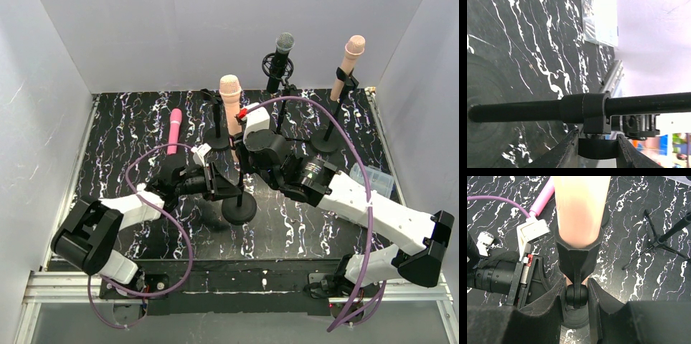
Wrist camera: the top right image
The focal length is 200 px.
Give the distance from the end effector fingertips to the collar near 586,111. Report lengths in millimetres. 29 millimetres
